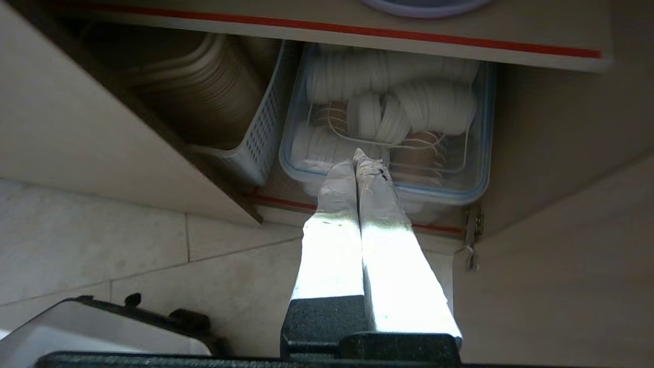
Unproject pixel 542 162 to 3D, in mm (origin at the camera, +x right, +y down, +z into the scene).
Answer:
(233, -25, 350)

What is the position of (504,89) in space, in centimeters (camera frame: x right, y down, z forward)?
(26.3, -14.2, 48.3)

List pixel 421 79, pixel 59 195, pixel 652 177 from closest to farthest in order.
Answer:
pixel 652 177
pixel 421 79
pixel 59 195

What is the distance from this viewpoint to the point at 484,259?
0.483 metres

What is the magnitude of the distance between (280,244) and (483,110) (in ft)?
1.611

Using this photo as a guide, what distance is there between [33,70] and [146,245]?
602 millimetres

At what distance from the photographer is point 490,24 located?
0.301 m

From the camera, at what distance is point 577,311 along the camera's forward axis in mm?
271

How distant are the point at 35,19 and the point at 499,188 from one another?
50.6 centimetres

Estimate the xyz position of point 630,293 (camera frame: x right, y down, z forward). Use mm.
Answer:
(206, 74, 219)

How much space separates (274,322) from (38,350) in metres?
0.377

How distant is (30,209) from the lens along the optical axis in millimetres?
821

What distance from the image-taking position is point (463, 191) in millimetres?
435

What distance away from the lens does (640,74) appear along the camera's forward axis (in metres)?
0.234

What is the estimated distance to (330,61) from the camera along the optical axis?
54.7 cm

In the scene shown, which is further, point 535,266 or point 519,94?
point 519,94

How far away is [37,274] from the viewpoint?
0.758 meters

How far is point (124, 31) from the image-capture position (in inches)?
17.23

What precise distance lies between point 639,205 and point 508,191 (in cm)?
21.7

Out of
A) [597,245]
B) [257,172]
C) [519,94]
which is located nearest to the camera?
[597,245]

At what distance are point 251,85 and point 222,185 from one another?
0.178 m

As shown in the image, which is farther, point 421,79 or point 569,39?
point 421,79

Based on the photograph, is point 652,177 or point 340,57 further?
point 340,57
